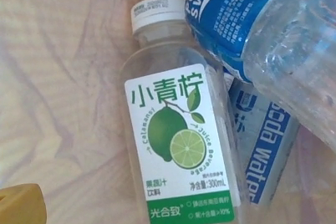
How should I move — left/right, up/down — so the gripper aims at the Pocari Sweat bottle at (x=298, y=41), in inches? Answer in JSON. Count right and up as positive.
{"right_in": 1.8, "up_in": 1.0}

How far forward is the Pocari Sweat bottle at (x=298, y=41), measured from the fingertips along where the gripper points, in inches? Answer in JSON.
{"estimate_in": 2.6}

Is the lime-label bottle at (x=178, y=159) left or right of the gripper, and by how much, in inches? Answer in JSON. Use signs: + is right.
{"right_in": -0.3}

